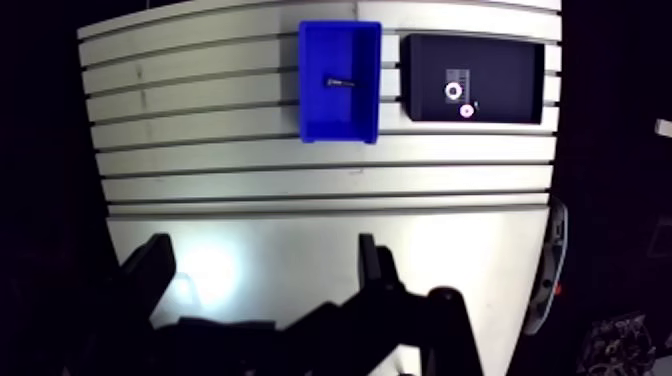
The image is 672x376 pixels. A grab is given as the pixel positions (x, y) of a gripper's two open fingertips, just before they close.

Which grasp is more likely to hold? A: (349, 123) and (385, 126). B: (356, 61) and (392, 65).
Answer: B

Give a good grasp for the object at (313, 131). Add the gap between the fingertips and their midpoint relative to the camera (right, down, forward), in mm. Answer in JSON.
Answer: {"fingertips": [[354, 76], [393, 80]], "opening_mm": 53, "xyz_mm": [57, -161, 494]}

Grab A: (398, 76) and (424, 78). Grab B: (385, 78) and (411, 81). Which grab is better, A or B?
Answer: A

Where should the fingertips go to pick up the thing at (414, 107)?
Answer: [[398, 76], [424, 77]]

